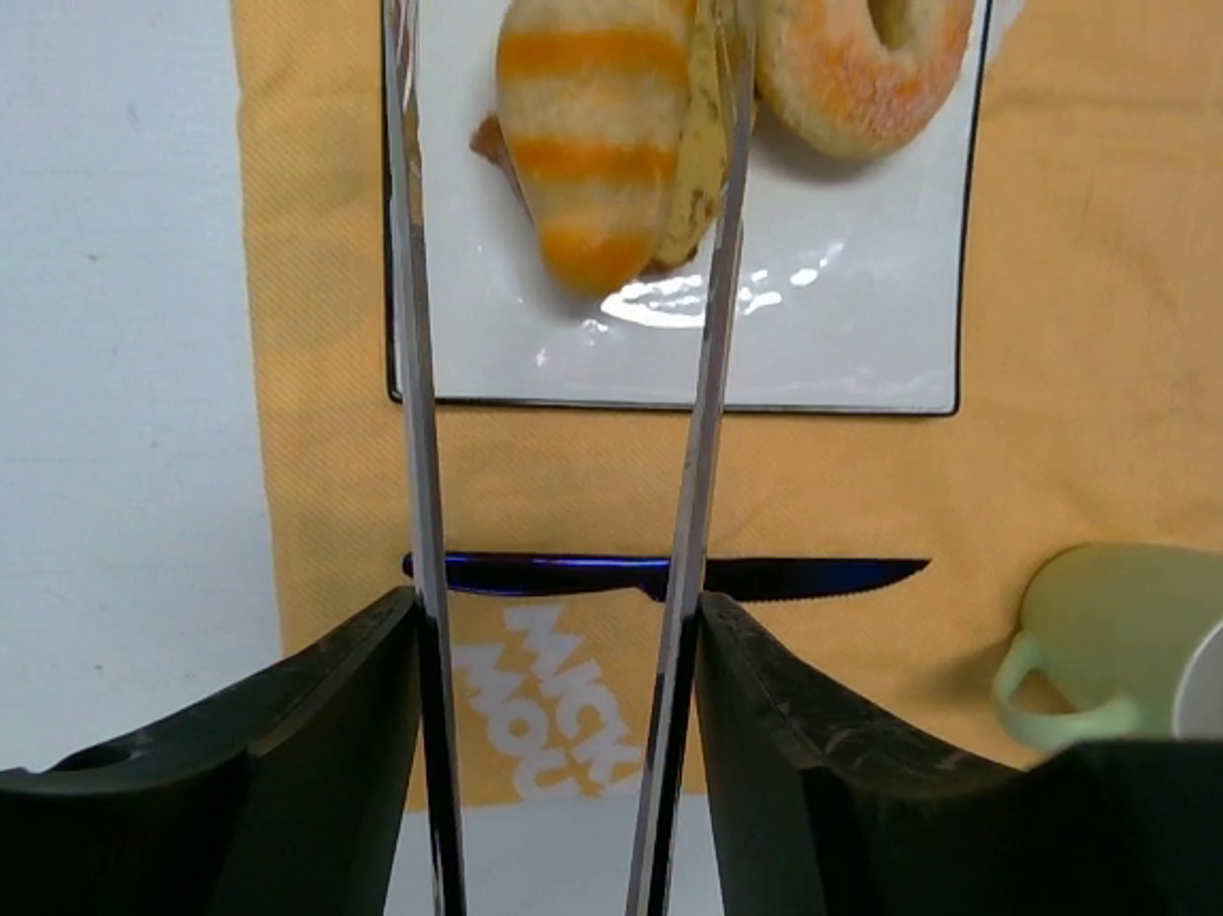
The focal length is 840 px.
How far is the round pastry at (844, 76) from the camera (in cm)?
28.3
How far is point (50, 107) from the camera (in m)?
0.29
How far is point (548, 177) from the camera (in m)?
0.25
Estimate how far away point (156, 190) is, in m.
0.30
